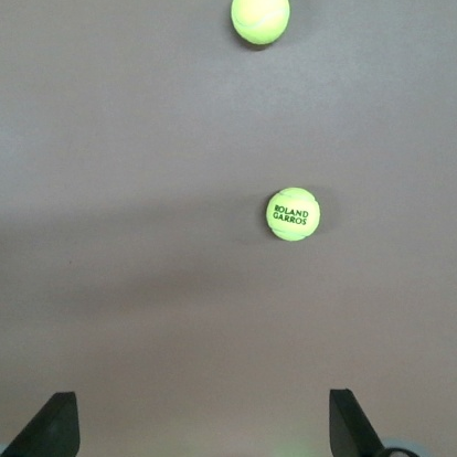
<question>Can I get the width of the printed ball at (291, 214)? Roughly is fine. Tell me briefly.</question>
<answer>Somewhere near 69 millimeters.</answer>
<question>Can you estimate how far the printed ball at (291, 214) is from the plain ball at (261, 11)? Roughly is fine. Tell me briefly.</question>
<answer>Estimated: 235 millimeters.</answer>
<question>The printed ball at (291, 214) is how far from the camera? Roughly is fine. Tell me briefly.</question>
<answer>528 millimeters, roughly.</answer>
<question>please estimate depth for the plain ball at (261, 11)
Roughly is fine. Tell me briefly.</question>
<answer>477 millimeters from the camera.</answer>
